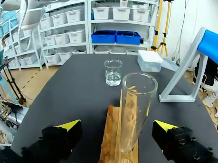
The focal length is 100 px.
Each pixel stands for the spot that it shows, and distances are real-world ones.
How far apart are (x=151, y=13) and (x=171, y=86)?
199.0 centimetres

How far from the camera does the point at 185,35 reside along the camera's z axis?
68.56 inches

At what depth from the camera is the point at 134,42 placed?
1568 millimetres

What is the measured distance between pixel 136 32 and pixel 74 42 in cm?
125.1

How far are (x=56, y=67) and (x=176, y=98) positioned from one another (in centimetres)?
243.3

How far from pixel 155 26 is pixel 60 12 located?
2.102 meters

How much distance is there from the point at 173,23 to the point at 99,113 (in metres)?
2.485

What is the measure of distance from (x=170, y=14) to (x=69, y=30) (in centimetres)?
230.5

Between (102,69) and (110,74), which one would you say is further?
(102,69)

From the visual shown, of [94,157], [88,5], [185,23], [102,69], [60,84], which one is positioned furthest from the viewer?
[185,23]

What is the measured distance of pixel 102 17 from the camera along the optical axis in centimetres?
146.4

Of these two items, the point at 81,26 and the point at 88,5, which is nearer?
the point at 88,5

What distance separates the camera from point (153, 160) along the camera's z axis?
15.7 cm

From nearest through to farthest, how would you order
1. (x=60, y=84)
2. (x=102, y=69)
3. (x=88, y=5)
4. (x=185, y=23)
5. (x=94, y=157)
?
1. (x=94, y=157)
2. (x=60, y=84)
3. (x=102, y=69)
4. (x=88, y=5)
5. (x=185, y=23)

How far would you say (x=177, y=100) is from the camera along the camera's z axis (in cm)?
29.0

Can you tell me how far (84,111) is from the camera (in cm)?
28.6

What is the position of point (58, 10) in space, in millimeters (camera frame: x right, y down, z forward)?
(-1258, -1704, 1723)

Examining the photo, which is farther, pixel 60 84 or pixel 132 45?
pixel 132 45

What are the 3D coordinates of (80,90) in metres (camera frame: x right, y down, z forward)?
(-0.107, 0.032, 0.364)

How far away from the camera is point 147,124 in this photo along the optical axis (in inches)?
9.49

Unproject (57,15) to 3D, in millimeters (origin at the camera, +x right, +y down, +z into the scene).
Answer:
(-1030, -1283, 1436)

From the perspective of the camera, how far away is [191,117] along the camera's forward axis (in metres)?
0.233

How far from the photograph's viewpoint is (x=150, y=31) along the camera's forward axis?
1.827 meters
